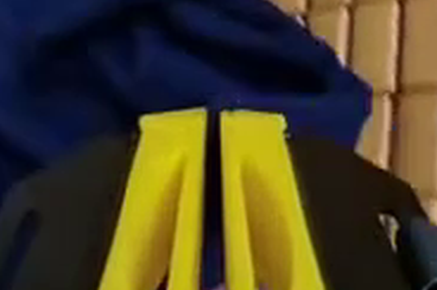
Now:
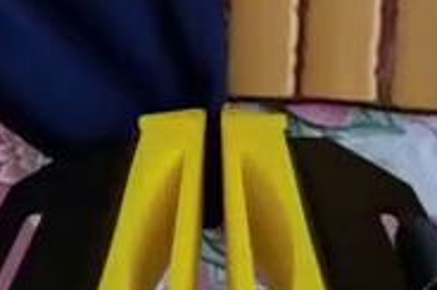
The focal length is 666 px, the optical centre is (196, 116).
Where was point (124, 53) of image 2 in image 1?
hidden
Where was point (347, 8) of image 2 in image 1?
out of view
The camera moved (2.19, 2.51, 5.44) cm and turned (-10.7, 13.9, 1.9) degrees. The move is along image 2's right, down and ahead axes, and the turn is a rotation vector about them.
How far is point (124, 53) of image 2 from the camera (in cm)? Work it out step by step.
Match in image 1: hidden, so can't triangulate
Estimated depth ~ 16.5 cm
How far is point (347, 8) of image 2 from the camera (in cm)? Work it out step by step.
Match in image 1: out of view, so can't triangulate
Estimated depth ~ 16.6 cm
